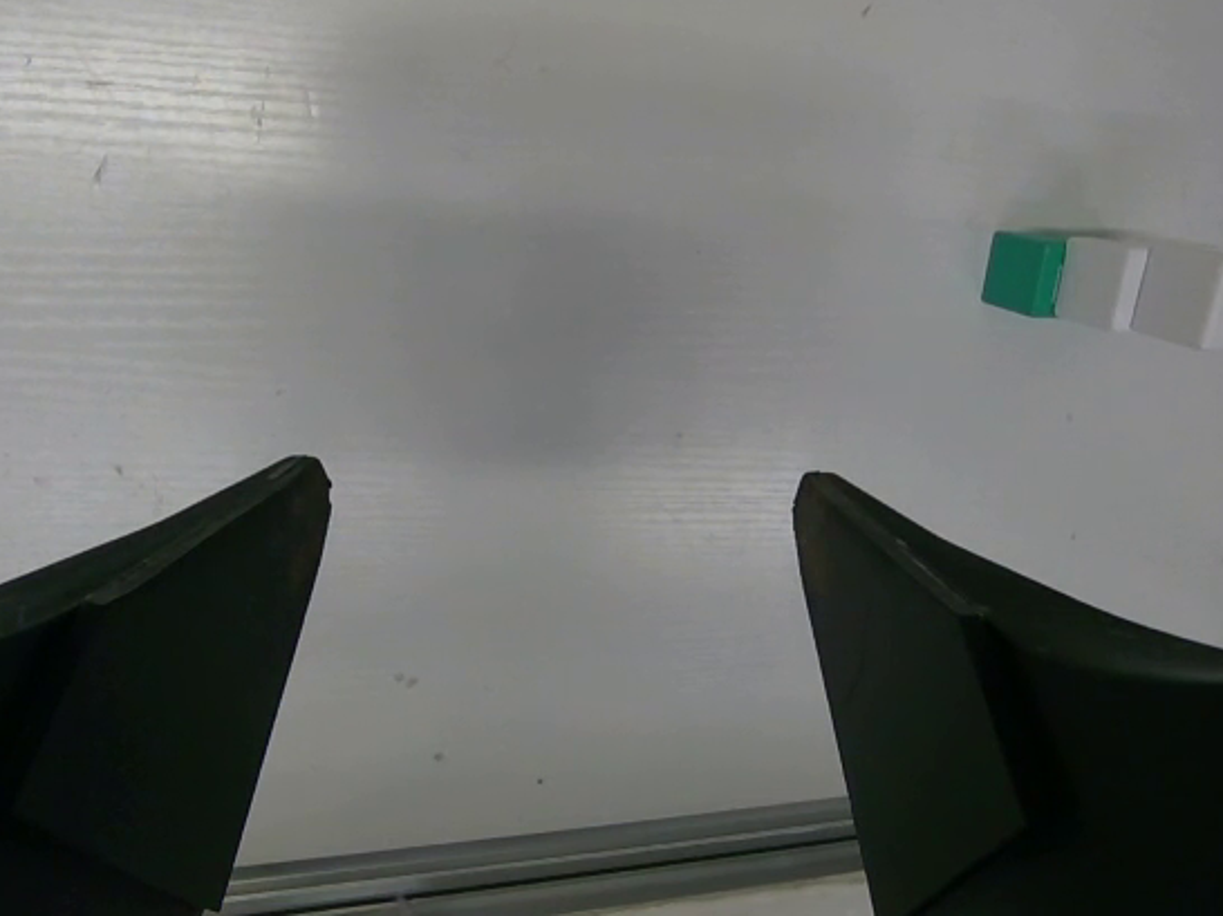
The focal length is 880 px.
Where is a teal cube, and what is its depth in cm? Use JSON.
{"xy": [1024, 272], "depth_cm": 33.9}
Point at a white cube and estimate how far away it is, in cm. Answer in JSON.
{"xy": [1174, 296], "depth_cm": 29.4}
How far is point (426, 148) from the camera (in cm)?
28.9
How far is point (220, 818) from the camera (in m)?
0.110
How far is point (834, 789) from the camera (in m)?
0.420
